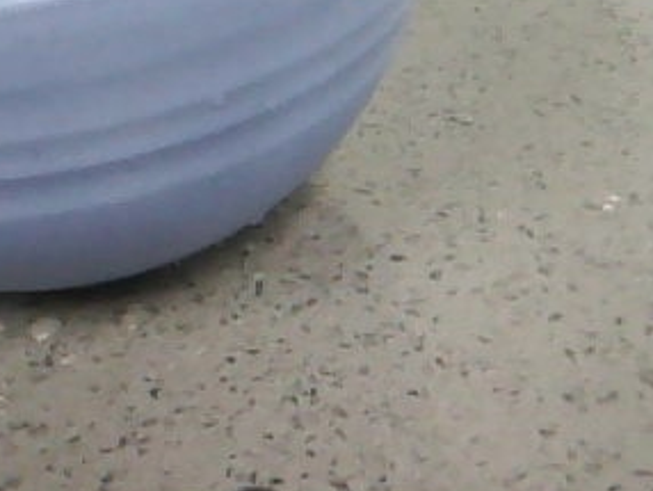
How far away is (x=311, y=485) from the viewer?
6.58 inches

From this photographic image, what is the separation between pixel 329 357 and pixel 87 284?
4.3 centimetres

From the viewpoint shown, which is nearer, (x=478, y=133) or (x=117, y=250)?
(x=117, y=250)

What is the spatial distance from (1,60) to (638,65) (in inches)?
6.93

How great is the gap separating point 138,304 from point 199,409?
0.03 metres

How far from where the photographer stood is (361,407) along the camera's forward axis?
0.18m

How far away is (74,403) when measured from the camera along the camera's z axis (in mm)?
183

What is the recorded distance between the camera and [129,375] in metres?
0.19

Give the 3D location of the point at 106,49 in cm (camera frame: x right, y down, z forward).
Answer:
(-2.8, -2.5, 13.9)

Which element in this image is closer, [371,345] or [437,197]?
[371,345]

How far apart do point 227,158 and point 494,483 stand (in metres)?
0.06

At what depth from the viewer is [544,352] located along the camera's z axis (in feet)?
0.62

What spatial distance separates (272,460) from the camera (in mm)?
171

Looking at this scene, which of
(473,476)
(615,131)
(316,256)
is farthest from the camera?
(615,131)

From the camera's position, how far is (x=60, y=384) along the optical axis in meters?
0.19

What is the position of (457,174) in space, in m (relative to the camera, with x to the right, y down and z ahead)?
(0.027, -0.015, 0.235)

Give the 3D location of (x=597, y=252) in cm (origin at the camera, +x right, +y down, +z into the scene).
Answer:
(4.9, 0.1, 21.1)

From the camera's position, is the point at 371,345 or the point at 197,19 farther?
the point at 371,345

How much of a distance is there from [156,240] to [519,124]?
0.10 m

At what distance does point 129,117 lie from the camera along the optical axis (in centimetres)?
15.0

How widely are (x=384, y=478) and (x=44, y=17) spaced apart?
0.08 meters

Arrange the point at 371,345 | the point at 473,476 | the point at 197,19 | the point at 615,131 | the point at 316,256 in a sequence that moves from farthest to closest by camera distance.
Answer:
the point at 615,131, the point at 316,256, the point at 371,345, the point at 473,476, the point at 197,19

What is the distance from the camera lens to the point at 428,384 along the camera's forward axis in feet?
0.60
